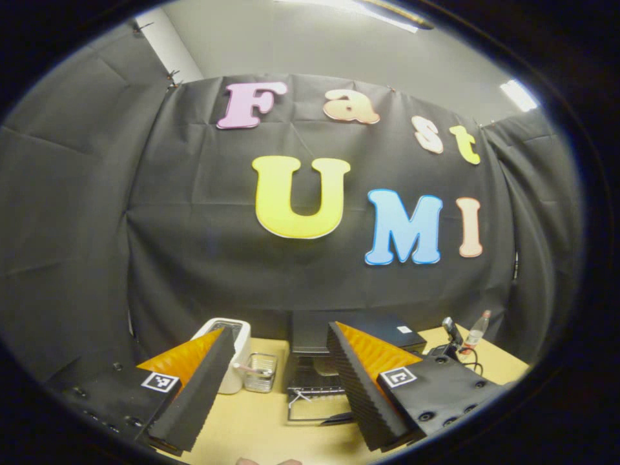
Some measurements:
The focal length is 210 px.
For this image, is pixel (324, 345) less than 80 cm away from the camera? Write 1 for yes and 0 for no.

1

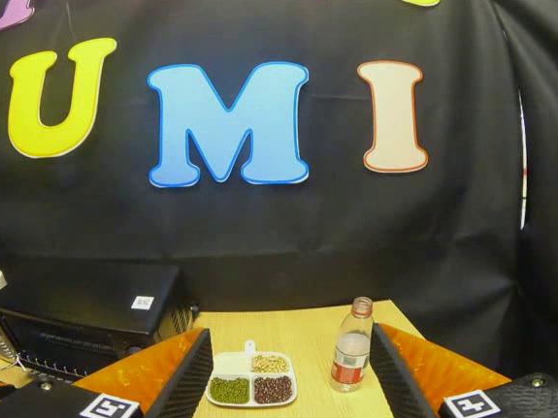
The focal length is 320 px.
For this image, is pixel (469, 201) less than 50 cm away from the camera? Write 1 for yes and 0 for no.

0

